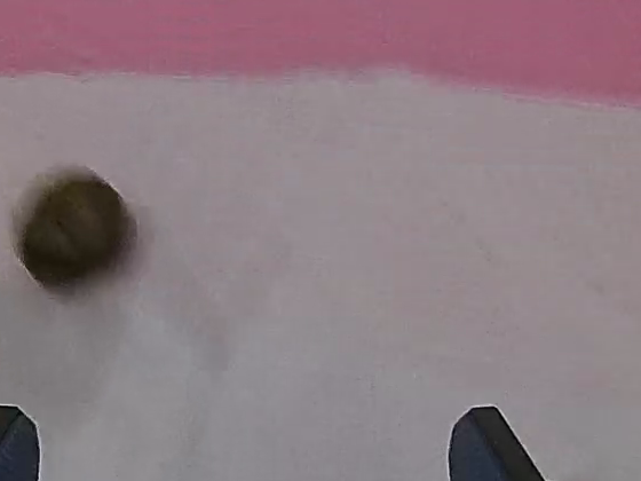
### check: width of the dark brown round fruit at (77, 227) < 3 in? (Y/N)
Y

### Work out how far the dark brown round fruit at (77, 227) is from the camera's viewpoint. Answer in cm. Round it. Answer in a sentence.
Relative to the camera, the dark brown round fruit at (77, 227) sits at a depth of 23 cm.

